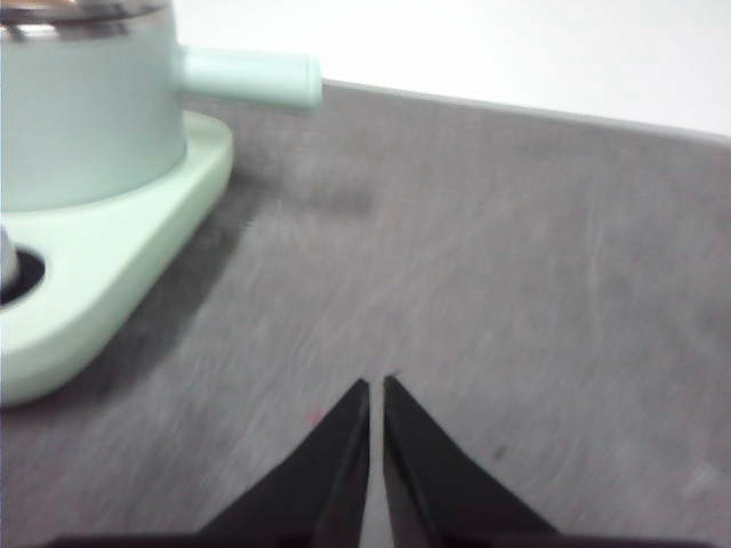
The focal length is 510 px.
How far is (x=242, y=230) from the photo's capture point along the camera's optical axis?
0.372m

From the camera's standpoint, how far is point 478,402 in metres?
0.269

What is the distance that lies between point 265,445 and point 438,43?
57.2cm

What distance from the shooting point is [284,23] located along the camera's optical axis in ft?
2.137

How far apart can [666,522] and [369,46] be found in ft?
1.979

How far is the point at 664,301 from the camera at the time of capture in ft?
1.197

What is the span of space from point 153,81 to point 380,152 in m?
0.279

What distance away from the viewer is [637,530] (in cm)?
22.2

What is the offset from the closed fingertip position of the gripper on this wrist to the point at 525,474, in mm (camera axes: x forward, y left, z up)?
(115, -69, -63)

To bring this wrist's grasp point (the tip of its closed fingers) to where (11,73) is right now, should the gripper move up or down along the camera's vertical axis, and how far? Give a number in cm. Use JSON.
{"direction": "up", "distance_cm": 11.6}

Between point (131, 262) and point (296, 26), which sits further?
point (296, 26)

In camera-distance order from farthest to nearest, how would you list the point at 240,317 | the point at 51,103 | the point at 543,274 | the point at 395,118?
the point at 395,118 → the point at 543,274 → the point at 240,317 → the point at 51,103

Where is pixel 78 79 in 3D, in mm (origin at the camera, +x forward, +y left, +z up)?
(237, 136, 89)

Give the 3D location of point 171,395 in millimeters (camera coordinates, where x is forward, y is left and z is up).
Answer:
(248, 97, -59)

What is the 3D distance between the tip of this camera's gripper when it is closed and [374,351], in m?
0.167

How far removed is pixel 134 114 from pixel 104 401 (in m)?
0.144

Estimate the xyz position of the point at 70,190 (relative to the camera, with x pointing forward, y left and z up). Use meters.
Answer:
(0.262, 0.154, 0.042)

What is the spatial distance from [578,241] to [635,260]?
4.5 cm

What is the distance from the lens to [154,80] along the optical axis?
0.270 m

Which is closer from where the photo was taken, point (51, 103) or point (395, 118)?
point (51, 103)

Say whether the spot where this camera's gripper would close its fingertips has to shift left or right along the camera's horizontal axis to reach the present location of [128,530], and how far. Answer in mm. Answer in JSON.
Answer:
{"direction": "left", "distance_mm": 94}

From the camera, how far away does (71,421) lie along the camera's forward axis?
22.9cm

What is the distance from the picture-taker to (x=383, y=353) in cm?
28.9

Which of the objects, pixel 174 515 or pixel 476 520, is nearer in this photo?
pixel 476 520

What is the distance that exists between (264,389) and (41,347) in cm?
9.8

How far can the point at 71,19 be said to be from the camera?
0.225 m

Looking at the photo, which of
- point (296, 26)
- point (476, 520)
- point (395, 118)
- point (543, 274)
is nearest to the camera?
point (476, 520)
